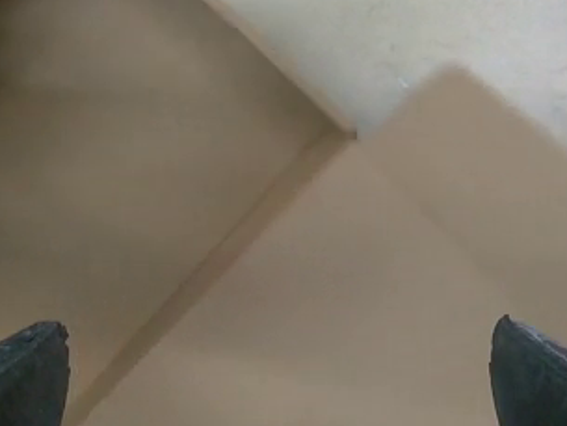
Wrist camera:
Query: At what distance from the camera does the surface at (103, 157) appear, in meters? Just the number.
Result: 0.405
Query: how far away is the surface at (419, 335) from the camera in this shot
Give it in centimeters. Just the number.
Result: 29.8
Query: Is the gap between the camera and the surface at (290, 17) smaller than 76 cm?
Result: yes
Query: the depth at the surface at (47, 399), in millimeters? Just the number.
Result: 135
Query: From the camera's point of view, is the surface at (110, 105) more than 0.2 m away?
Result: yes
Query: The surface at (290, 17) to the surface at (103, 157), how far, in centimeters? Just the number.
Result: 15.0
